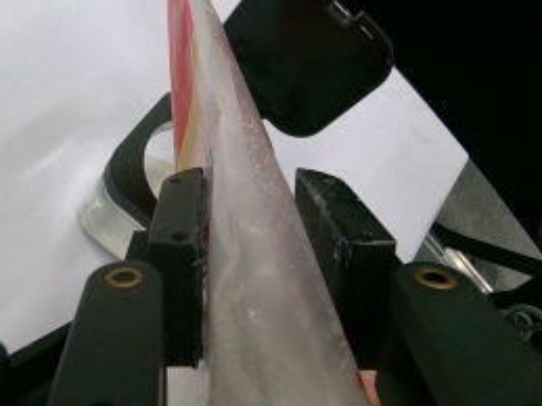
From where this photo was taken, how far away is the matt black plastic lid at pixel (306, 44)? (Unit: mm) 213 mm
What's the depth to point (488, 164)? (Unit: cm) 118.9 cm
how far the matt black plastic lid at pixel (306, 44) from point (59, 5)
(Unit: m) 0.194 m
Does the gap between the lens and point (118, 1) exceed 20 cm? yes
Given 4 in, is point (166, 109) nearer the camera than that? no
